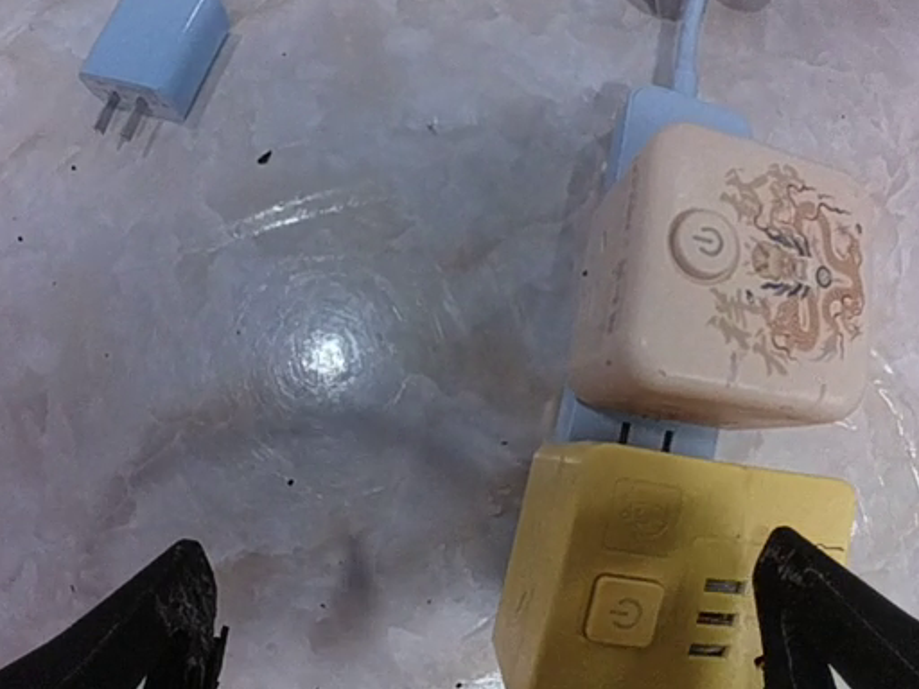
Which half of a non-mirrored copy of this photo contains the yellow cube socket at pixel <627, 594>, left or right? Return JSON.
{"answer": "right"}
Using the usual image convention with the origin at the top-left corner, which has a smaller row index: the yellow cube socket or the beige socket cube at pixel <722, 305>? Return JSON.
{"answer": "the beige socket cube"}
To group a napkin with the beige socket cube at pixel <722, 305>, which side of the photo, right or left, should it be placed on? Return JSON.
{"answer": "right"}
